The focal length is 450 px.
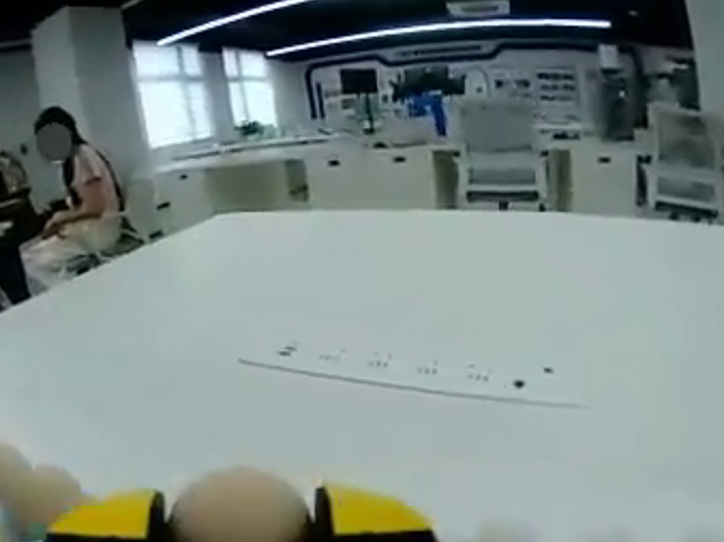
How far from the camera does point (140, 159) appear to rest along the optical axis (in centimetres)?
410.1

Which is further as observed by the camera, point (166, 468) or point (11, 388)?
point (11, 388)

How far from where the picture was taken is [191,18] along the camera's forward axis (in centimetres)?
462.4

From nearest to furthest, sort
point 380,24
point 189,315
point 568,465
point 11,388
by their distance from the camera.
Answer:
1. point 568,465
2. point 11,388
3. point 189,315
4. point 380,24

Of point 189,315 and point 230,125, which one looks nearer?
point 189,315

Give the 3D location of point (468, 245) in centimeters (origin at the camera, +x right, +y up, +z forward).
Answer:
(16.2, 3.8, 67.1)

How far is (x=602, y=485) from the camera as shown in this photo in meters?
0.217

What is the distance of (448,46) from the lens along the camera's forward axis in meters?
6.111

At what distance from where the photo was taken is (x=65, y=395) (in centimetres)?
32.4

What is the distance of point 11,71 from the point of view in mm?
3334

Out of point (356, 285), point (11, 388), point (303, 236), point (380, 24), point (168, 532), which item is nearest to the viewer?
point (168, 532)

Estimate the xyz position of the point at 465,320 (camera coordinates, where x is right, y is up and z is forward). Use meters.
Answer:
(0.104, -0.047, 0.436)

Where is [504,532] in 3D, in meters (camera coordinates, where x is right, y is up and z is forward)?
(0.082, -0.130, 0.198)

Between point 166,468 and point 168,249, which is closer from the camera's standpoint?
point 166,468

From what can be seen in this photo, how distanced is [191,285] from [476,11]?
6.161m

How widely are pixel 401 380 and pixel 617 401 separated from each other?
17.4 centimetres

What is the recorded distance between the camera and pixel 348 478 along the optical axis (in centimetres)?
24.5

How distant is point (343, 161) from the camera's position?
256.5 cm

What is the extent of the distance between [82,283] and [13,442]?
0.439m

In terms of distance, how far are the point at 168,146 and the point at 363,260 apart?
205.35 inches

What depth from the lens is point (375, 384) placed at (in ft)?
1.113

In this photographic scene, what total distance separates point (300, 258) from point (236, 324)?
22.6 cm

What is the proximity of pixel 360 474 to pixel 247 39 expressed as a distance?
6.561 metres
